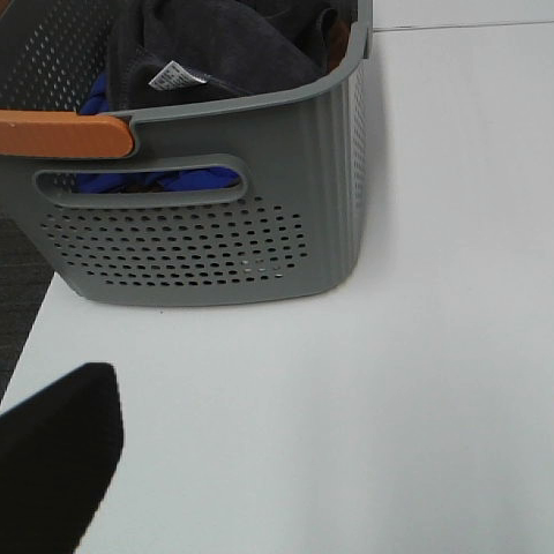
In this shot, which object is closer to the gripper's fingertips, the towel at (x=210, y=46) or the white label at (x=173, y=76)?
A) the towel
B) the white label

B

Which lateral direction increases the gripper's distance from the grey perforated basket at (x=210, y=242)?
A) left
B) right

B

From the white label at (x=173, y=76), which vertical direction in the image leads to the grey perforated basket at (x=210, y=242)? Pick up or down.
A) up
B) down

B

